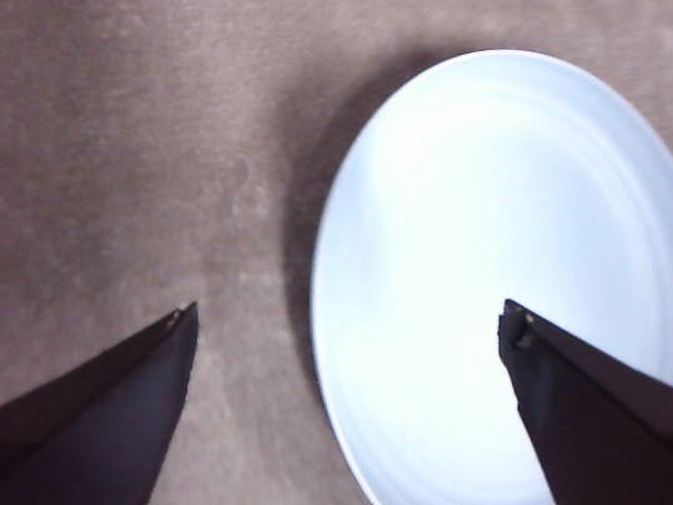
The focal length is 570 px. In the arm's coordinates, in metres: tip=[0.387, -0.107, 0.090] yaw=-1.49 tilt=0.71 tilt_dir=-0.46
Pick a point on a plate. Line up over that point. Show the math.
Plate: pixel (507, 280)
Going straight down, the gripper lands at: (263, 329)
Error right in the picture ≈ 0.103 m
Error up in the picture ≈ 0.021 m
Picture right, in the arm's axes = (cos(yaw), sin(yaw)) = (cos(-1.49), sin(-1.49)) = (0.081, -0.997)
Picture up, in the arm's axes = (-sin(yaw), cos(yaw)) = (0.997, 0.081)
Move = error right * picture right + error up * picture up = 0.103 * (0.081, -0.997) + 0.021 * (0.997, 0.081) = (0.029, -0.101) m
New position = tip + move = (0.387, -0.107) + (0.029, -0.101) = (0.416, -0.208) m
Length of the move = sqrt(0.029^2 + (-0.101)^2) = 0.105 m
Lined up before the move (within 0.02 m)? 0.105 >= 0.02, so no
